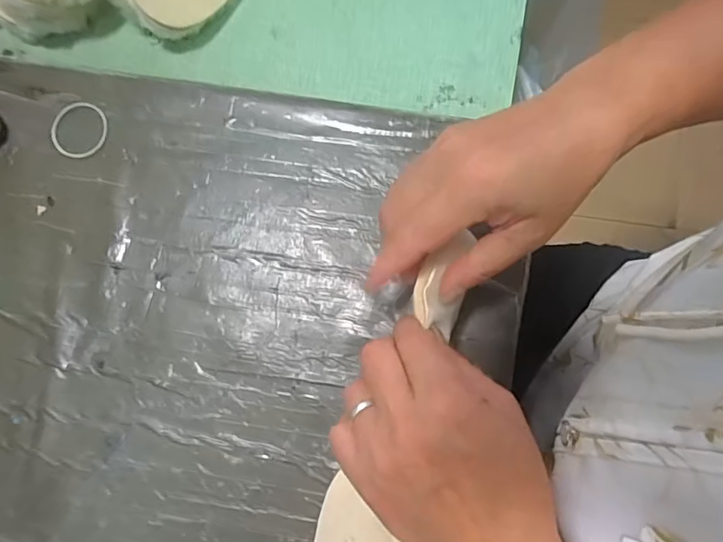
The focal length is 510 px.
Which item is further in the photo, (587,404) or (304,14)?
(304,14)

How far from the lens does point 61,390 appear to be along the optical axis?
1.172 ft

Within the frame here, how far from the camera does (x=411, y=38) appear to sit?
0.433 m

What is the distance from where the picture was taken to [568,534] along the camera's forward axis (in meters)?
0.243

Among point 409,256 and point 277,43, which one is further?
point 277,43

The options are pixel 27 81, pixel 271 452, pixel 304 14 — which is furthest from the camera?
pixel 304 14

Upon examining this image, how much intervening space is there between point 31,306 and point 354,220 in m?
0.240

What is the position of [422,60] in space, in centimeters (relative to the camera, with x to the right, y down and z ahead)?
(5.1, -17.6, 42.9)

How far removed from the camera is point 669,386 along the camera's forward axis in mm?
222

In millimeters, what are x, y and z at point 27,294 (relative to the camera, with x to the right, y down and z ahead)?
(-240, 17, 368)

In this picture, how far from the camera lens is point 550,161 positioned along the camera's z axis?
0.785 feet

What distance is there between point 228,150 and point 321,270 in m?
0.113

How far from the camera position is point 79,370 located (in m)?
0.359

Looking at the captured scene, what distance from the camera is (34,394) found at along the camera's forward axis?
35.9cm

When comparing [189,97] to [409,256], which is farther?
[189,97]

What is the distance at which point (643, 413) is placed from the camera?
0.226 metres

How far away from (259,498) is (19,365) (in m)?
0.195

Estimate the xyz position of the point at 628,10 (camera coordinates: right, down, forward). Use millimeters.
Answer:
(617, -601, 1183)

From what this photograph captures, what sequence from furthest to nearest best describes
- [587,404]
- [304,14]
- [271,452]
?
[304,14] → [271,452] → [587,404]

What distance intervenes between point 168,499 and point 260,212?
0.677 feet

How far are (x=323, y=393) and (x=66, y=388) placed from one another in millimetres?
180

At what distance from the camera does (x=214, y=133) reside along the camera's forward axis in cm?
37.6

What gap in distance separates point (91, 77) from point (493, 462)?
0.382 meters
